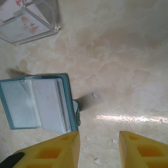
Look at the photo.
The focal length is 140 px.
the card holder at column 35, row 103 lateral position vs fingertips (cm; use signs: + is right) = -11.7
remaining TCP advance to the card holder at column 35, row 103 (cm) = 14.7
